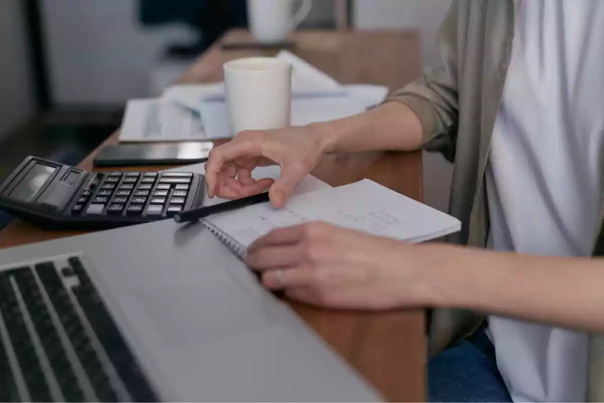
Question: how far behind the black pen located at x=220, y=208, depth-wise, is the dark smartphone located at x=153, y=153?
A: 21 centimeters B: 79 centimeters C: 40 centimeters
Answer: A

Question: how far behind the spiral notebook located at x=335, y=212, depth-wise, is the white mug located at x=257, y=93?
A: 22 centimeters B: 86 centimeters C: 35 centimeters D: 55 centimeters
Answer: A

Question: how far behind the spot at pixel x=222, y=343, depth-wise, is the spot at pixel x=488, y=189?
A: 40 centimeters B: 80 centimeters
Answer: A

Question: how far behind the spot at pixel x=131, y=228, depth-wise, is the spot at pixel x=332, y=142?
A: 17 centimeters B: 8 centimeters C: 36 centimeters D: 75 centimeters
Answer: A

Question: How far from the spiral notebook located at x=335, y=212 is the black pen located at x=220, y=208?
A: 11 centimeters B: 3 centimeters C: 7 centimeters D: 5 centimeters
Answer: A

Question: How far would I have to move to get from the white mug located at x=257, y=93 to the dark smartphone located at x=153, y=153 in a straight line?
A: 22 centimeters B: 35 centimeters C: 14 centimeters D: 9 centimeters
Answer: C

